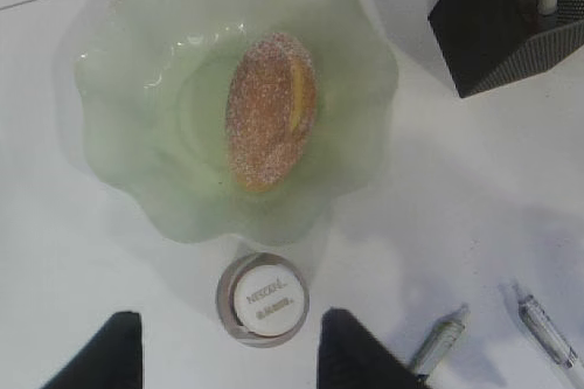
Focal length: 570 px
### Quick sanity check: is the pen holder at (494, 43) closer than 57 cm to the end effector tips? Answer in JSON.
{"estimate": true}

